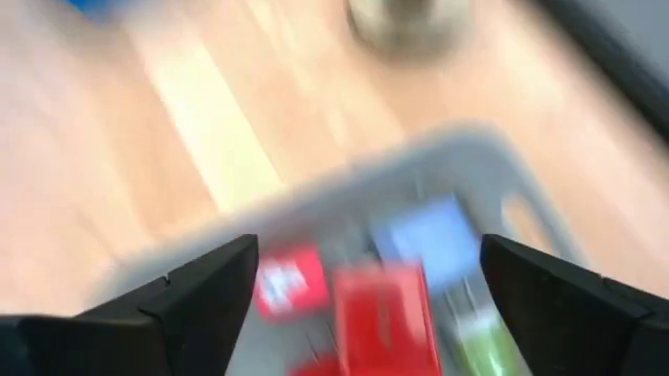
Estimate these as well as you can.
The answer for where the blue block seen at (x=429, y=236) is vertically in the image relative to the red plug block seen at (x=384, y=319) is up.
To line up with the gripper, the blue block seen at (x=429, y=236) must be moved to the left in this image.
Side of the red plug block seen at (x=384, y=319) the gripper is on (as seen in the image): left
